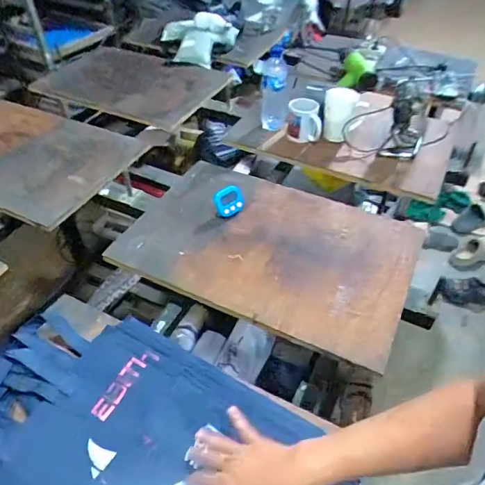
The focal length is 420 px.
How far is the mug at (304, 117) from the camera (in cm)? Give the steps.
Edge pixels: (304, 97), (304, 143)
True size ≈ 12.8 cm
Size in the image = 143 − 97 = 46 px
Distance from the camera = focal length × true size ÷ size in the image = 420 × 12.8 ÷ 46 = 116.9 cm
